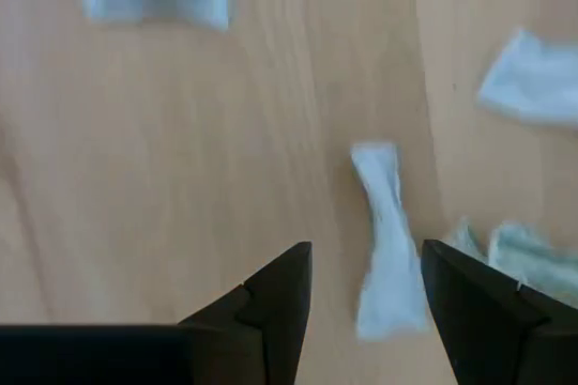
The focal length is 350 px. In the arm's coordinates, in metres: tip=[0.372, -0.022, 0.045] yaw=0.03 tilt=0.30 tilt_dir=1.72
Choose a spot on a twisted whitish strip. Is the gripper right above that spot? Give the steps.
Twisted whitish strip: pixel (386, 237)
Going straight down, the gripper lands at: (360, 229)
Gap right in the image: about 0.012 m
Gap up in the image: about -0.003 m
Image right, in the arm's axes = (cos(yaw), sin(yaw)) = (cos(0.03), sin(0.03)) = (1.000, 0.030)
Image up, in the arm's axes = (-sin(yaw), cos(yaw)) = (-0.030, 1.000)
Move = gap right * image right + gap up * image up = 0.012 * (1.000, 0.030) + (-0.003) * (-0.030, 1.000) = (0.012, -0.003) m
Target = tip + move = (0.372, -0.022) + (0.012, -0.003) = (0.384, -0.025) m
Distance to move = sqrt(0.012^2 + (-0.003)^2) = 0.012 m
Lined up (within 0.02 m)? 0.012 < 0.02, so yes
